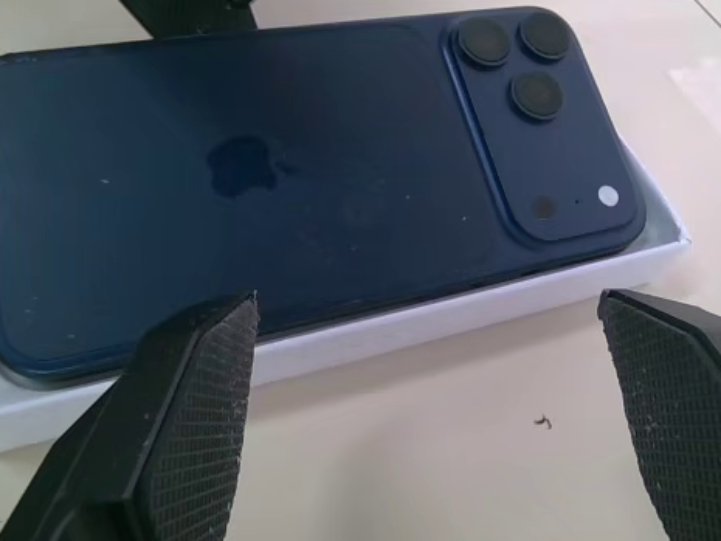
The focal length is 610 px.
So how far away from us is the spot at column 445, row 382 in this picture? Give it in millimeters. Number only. 149
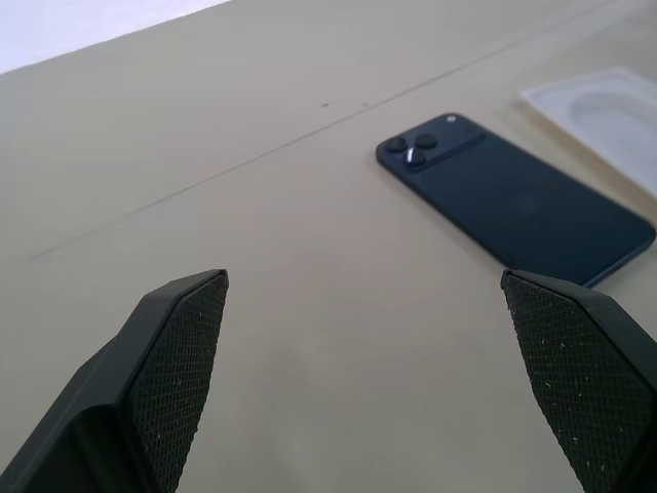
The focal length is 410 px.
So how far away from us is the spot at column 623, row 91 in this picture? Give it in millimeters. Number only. 301
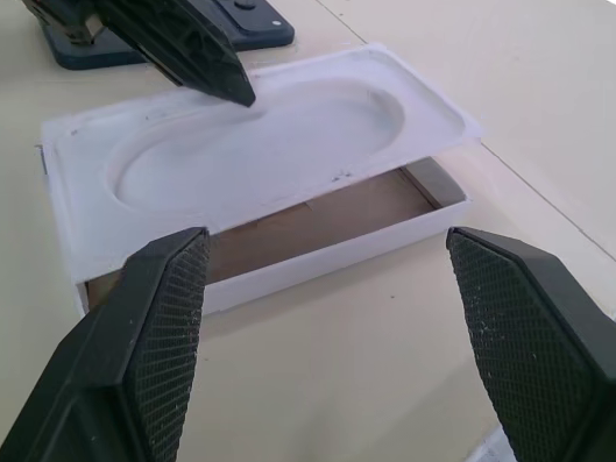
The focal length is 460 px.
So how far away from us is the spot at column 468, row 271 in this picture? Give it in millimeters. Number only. 95
